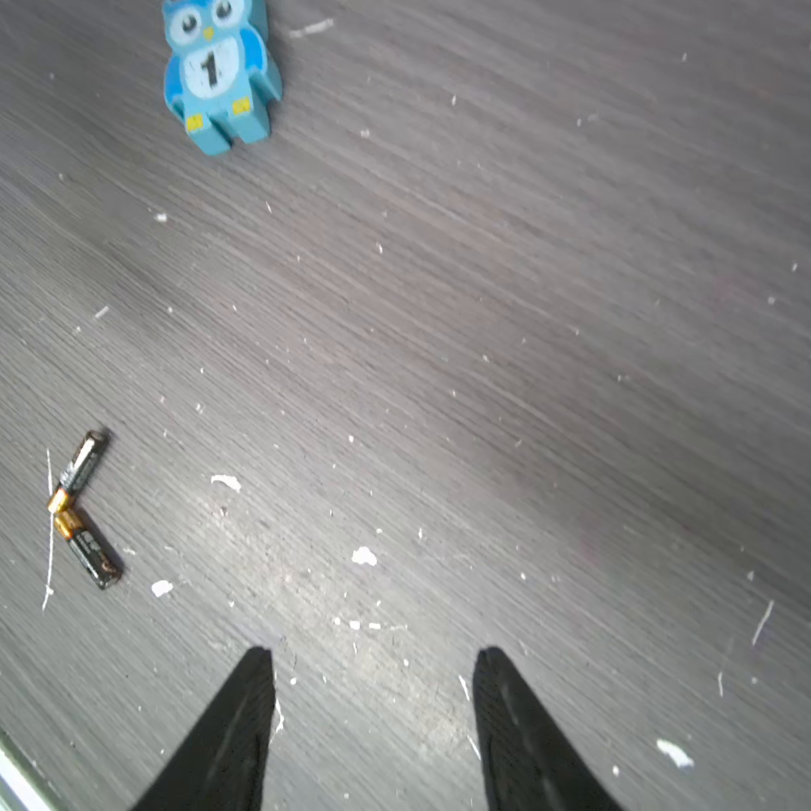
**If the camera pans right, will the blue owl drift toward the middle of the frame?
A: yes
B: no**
B

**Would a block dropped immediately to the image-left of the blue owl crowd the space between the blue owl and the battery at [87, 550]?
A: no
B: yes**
B

